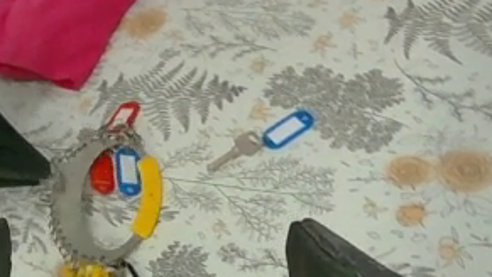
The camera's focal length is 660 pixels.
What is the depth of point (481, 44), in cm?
55.7
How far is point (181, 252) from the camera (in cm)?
52.8
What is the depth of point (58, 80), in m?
0.69
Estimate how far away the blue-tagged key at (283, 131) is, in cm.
58.8
